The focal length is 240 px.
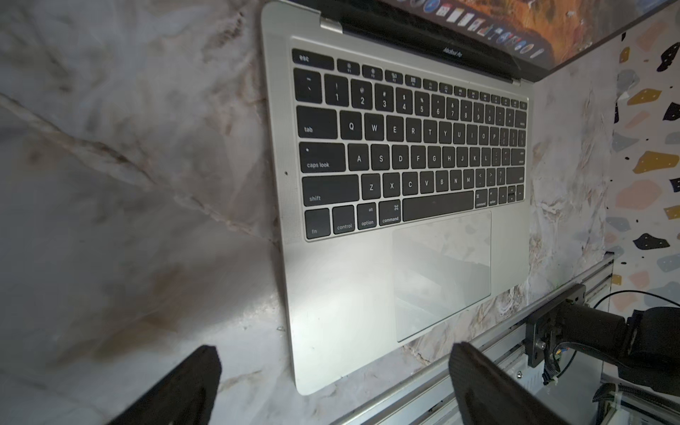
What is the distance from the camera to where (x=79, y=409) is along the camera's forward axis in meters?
0.101

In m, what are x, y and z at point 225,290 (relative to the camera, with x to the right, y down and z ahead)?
(-0.059, 0.035, 0.127)

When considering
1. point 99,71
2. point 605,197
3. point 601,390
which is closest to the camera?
point 99,71

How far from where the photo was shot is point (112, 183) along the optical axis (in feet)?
0.332

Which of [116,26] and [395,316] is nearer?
[116,26]

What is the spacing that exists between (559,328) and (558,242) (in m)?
0.117

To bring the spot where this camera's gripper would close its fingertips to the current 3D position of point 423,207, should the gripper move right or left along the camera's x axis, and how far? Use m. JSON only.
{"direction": "right", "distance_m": 0.071}

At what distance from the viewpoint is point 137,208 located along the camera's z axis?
0.106 meters

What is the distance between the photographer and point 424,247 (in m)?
0.200

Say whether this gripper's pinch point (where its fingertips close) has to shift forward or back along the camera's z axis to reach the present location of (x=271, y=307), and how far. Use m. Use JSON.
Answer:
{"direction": "forward", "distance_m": 0.046}

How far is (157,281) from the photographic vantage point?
11.2 centimetres

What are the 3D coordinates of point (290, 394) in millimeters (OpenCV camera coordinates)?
(-29, 103, 152)

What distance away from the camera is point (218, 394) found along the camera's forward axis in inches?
5.10

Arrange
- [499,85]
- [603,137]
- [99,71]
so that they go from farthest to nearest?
[603,137] > [499,85] > [99,71]

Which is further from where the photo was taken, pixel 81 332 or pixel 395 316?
pixel 395 316

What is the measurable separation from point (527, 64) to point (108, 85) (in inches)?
12.27

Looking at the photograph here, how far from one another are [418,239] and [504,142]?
0.511 feet

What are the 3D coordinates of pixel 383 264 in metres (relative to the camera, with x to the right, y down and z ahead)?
(0.036, 0.030, 0.178)

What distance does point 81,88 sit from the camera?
0.094 m

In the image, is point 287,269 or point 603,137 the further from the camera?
point 603,137

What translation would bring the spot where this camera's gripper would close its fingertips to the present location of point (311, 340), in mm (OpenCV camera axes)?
(-16, 20, 56)

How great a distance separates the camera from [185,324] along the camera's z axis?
119 millimetres

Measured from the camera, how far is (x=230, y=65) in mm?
120

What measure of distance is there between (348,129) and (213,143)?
7.9cm

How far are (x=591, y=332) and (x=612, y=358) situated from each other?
1.21 inches

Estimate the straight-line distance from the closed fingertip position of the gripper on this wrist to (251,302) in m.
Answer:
0.062

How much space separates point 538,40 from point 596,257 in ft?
1.569
